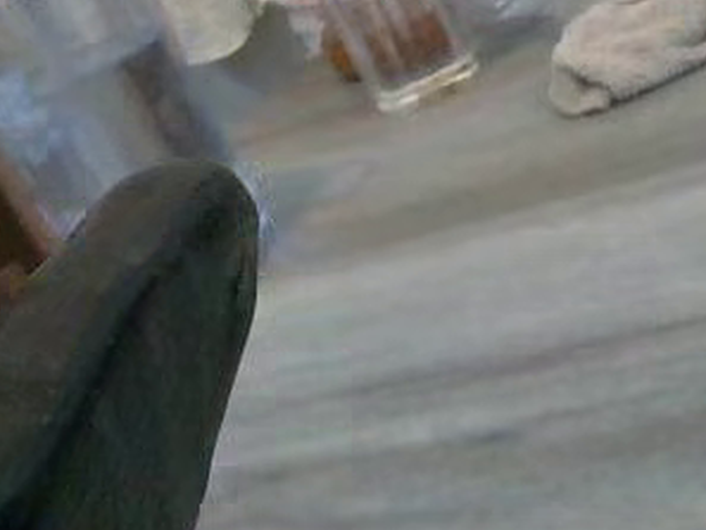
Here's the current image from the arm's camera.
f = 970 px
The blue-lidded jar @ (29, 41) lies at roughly 38.0 cm from the camera.
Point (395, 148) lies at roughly 47.8 cm from the camera.
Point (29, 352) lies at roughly 7.1 cm from the camera.
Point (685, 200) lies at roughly 31.2 cm from the camera.
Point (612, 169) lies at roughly 35.5 cm from the camera.
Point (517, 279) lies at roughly 32.0 cm from the camera.
